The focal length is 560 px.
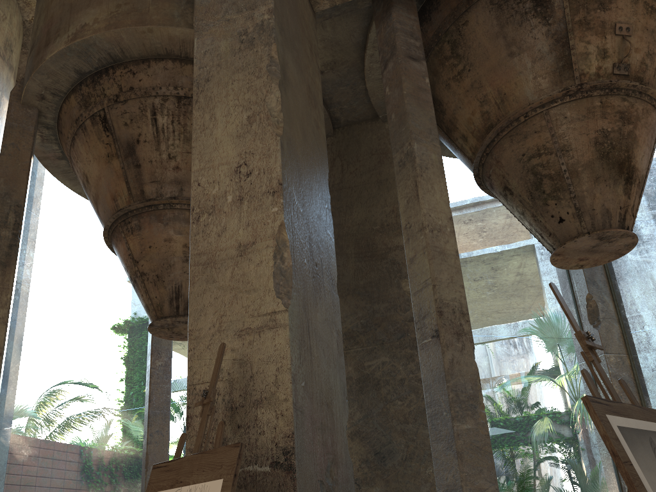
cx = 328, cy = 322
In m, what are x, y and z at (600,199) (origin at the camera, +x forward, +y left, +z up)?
(5.36, -2.60, 1.17)

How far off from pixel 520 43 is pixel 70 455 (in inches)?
1275

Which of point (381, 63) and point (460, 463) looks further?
point (381, 63)

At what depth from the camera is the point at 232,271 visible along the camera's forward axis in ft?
10.8

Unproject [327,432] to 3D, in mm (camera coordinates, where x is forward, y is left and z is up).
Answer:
(3394, 2, -667)

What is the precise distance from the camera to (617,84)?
5223 mm

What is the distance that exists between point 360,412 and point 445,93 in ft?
12.1

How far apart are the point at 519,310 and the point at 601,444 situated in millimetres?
15954

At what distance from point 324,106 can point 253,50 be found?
362 centimetres

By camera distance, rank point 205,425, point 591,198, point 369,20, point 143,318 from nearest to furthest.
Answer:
point 205,425 < point 591,198 < point 369,20 < point 143,318

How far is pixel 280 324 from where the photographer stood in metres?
3.08

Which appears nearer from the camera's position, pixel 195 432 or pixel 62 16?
pixel 195 432

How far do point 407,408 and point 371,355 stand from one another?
0.74 metres

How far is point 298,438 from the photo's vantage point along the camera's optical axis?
9.52 ft

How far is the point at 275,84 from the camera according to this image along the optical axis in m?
3.67

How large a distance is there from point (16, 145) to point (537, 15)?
5.88 metres

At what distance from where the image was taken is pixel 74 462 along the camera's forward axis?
3165 centimetres

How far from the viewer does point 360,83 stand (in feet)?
23.3

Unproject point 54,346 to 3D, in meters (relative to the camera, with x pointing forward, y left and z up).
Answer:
(21.48, 10.42, -0.92)

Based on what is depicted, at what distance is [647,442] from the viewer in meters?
2.01

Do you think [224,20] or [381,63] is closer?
[224,20]

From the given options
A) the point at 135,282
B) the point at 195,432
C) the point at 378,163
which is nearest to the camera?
the point at 195,432

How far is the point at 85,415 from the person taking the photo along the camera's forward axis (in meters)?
35.3
